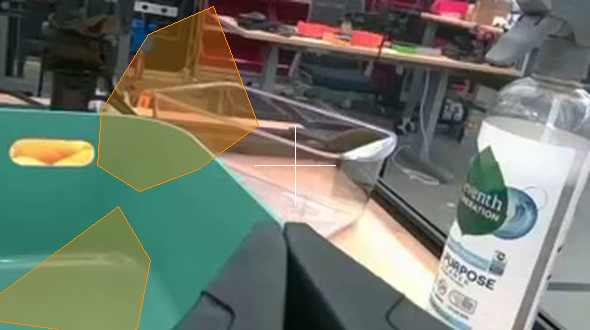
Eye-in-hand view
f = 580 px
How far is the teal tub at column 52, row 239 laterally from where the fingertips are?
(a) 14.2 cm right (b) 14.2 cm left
b
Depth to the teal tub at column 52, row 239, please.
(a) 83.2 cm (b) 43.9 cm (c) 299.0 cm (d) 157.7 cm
b
